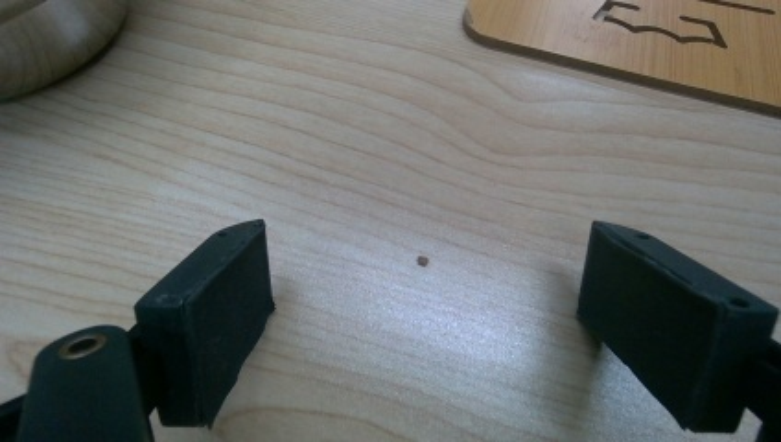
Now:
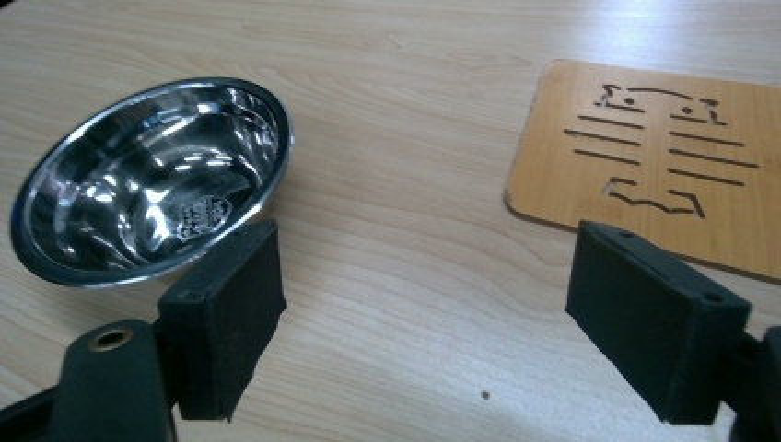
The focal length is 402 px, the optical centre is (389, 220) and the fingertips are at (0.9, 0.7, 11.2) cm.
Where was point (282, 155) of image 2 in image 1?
out of view
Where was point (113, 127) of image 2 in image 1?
out of view
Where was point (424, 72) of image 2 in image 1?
out of view
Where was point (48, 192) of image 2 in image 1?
out of view
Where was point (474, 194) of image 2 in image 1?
[421, 16]
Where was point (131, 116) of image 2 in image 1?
out of view
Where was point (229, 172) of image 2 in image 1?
out of view
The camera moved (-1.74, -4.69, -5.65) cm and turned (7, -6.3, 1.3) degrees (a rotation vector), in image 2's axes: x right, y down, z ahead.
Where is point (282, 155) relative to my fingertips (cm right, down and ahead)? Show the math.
Match in image 1: out of view, so can't triangulate
Depth by eye ≈ 18.7 cm
Right of the camera = (x - centre x) * depth / focal length = (282 - 389) * 18.7 / 402 = -5.0 cm
Down from the camera = (y - centre y) * depth / focal length = (155 - 220) * 18.7 / 402 = -3.0 cm
From the fingertips = (right, down, depth) - fingertips = (-5.0, -3.0, 18.7) - (0.9, 0.7, 11.2) = (-5.9, -3.7, 7.5) cm
Between the fingers? no
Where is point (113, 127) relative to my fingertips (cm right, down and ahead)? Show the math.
Match in image 1: out of view, so can't triangulate
Depth by eye ≈ 22.6 cm
Right of the camera ≈ -15.7 cm
Down from the camera ≈ -5.3 cm
From the fingertips = (right, down, depth) - fingertips = (-15.7, -5.3, 22.6) - (0.9, 0.7, 11.2) = (-16.6, -6.0, 11.4) cm
Between the fingers? no
